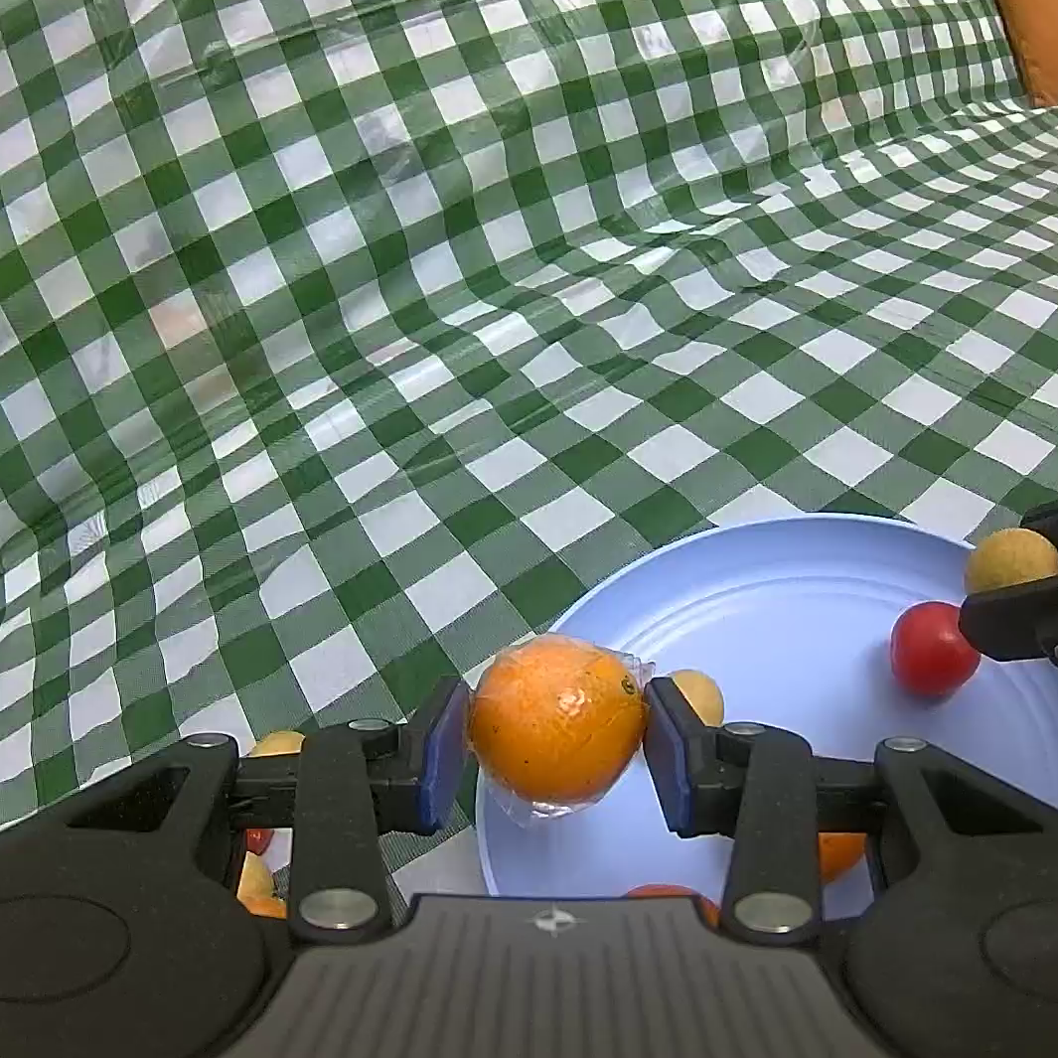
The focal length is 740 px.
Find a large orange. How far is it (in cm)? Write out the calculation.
Location: (560, 710)
Opposite edges: (479, 682), (630, 757)
Size in the image = sqrt((630 - 479)^2 + (757 - 682)^2) = 169 px
Actual size ≈ 3.6 cm
Depth = focal length * actual size / size in the image = 740 * 3.6 / 169 = 15.8 cm
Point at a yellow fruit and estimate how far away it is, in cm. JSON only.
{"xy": [1007, 557], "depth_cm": 15.6}
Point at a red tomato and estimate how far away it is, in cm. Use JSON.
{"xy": [930, 657], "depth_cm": 21.4}
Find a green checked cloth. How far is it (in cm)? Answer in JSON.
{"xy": [295, 266], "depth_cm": 47.7}
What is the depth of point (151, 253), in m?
0.42
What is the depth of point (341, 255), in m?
0.49
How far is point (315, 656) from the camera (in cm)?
31.3
